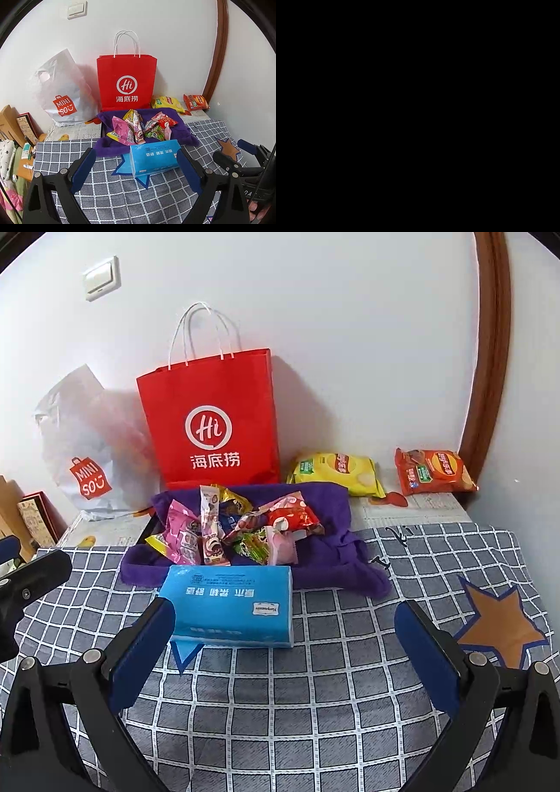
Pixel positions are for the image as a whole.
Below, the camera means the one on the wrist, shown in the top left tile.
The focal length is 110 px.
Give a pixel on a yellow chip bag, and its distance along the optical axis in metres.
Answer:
[166,103], 0.541 metres

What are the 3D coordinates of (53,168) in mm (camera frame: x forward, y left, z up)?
(254, 287, -166)

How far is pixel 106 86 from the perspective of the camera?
1.302 feet

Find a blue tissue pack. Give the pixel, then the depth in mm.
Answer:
[153,157], 271 mm

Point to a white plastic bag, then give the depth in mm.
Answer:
(64, 93), 319 mm

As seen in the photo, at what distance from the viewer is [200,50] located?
0.435 metres

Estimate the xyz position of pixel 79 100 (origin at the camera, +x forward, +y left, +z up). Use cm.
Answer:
(36.4, 21.9, 7.3)

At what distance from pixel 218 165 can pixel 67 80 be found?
2.071 ft

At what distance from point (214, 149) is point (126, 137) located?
37.5 cm

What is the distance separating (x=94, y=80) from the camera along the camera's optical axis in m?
0.459

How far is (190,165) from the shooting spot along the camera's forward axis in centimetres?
7.8

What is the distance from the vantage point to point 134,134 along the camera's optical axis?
1.232 ft

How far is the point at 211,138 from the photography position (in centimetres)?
40.2

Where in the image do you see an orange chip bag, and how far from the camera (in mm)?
(195,102), 591 mm

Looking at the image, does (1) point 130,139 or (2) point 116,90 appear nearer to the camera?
(1) point 130,139

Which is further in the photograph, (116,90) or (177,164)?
(116,90)

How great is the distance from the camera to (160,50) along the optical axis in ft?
1.393

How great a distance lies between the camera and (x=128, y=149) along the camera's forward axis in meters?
0.325

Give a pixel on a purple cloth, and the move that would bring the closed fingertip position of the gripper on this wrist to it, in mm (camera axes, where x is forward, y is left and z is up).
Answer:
[183, 136], offset (259, -187, -31)

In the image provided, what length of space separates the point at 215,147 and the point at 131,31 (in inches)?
24.38

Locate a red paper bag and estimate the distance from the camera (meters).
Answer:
(126,83), 0.407 meters

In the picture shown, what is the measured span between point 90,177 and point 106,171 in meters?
0.053

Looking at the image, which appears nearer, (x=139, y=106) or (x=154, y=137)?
(x=154, y=137)
